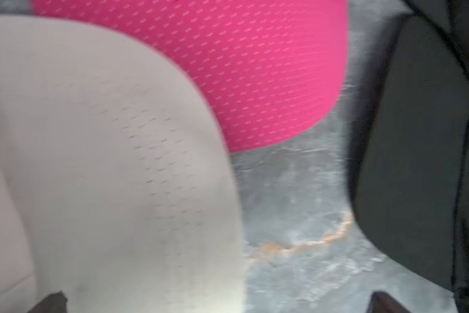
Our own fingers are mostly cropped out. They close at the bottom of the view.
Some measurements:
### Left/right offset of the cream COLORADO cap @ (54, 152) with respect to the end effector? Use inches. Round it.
2 left

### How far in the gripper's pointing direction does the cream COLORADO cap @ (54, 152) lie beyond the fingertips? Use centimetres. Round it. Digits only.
3

